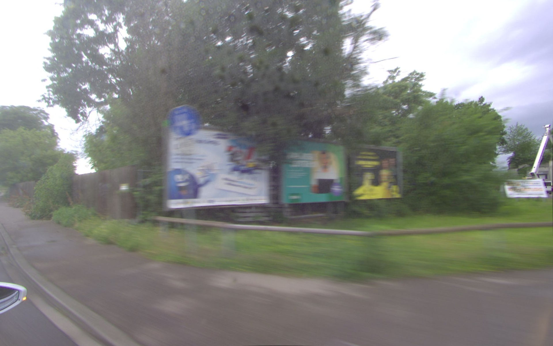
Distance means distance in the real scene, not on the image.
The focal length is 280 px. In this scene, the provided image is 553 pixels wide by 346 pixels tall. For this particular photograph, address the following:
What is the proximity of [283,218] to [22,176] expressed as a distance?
34355 millimetres

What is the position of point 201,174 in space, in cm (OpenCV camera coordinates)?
(-249, -11, 930)

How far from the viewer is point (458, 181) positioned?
1397 cm

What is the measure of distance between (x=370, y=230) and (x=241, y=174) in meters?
4.71

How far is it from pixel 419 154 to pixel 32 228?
17.7 metres

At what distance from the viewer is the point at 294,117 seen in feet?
34.7

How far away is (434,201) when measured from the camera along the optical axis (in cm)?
1478

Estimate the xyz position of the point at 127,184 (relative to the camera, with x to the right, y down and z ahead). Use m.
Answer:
(-4.61, 0.20, 8.70)

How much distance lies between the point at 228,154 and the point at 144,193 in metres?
2.94

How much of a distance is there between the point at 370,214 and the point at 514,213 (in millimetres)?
7672

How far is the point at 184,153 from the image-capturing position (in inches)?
215

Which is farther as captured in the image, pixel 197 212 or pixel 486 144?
pixel 486 144

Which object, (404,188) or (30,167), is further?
(30,167)

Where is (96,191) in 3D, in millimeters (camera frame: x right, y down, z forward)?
(-7124, 513, 11171)

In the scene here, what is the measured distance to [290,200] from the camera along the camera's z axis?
1137 cm

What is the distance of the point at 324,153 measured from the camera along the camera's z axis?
41.0 feet

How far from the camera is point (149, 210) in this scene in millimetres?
8704

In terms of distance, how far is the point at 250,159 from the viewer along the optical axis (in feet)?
33.9

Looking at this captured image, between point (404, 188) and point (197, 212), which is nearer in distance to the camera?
point (197, 212)

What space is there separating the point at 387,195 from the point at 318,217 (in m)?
4.68

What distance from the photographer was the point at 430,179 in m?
15.1

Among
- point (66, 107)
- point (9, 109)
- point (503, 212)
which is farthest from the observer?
point (9, 109)

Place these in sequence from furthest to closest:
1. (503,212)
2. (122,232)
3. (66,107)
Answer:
(66,107)
(503,212)
(122,232)
